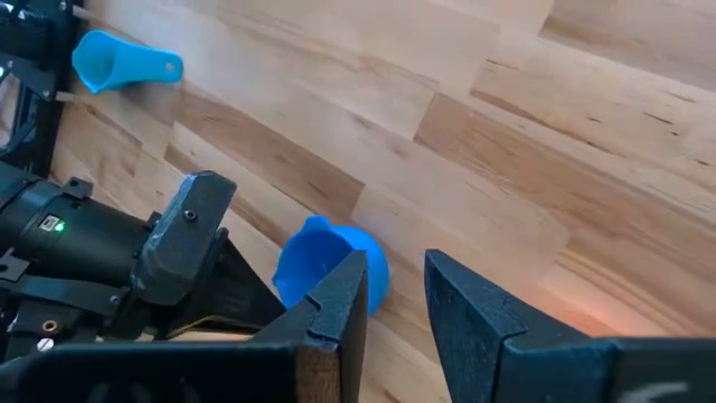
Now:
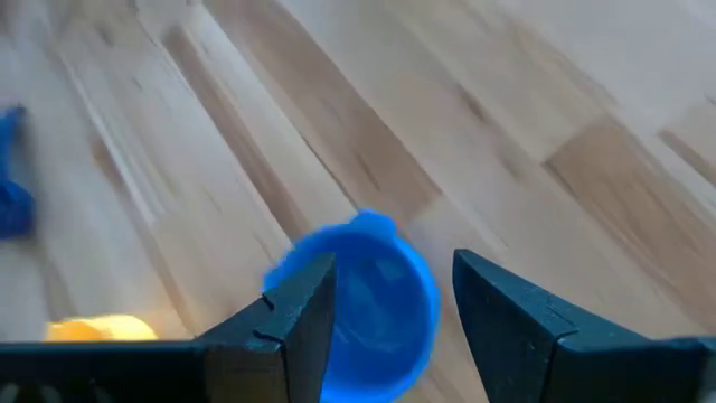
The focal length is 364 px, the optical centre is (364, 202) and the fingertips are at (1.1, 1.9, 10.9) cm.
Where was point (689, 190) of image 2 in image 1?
[500, 121]
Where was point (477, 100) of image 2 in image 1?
[362, 116]
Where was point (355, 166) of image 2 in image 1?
[308, 189]
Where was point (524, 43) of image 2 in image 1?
[376, 69]
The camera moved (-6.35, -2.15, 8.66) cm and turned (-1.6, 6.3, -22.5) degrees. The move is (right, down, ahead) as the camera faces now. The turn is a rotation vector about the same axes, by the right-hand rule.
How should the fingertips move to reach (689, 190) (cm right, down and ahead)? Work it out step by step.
In image 1: (500, 121)
Lens distortion: small
Corrected for the turn = (500, 121) rotated by (1.6, -6.3, 22.5) degrees = (479, 163)
Shift in x = 479 - 689 = -210 px
Pixels from centre = 479 - 364 = 115 px
Depth = (focal length · move right - pixels from centre · move ahead) / shift = (364 · (-6.35) - 115 · 8.66) / (-210) = (-2311.4 - 995.9) / (-210) = -3307.3 / (-210) = 15.7 cm
Right of the camera ≈ 14.2 cm
Down from the camera ≈ -0.5 cm
From the fingertips = (right, down, depth) - fingertips = (14.2, -0.5, 15.7) - (1.1, 1.9, 10.9) = (13.1, -2.4, 4.8) cm
Between the fingers? no
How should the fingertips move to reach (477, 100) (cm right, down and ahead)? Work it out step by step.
In image 1: (362, 116)
Lens distortion: small
Corrected for the turn = (362, 116) rotated by (1.6, -6.3, 22.5) degrees = (358, 103)
Shift in x = 358 - 477 = -119 px
Pixels from centre = 358 - 364 = -6 px
Depth = (focal length · move right - pixels from centre · move ahead) / shift = (364 · (-6.35) - (-6) · 8.66) / (-119) = (-2311.4 - (-51.96)) / (-119) = -2259.44 / (-119) = 19.0 cm
Right of the camera = (x - centre x) · depth / focal length = (477 - 364) · 19.0 / 364 = 5.9 cm
Down from the camera = (y - centre y) · depth / focal length = (100 - 202) · 19.0 / 364 = -5.3 cm
From the fingertips = (right, down, depth) - fingertips = (5.9, -5.3, 19.0) - (1.1, 1.9, 10.9) = (4.8, -7.2, 8.1) cm
Between the fingers? no
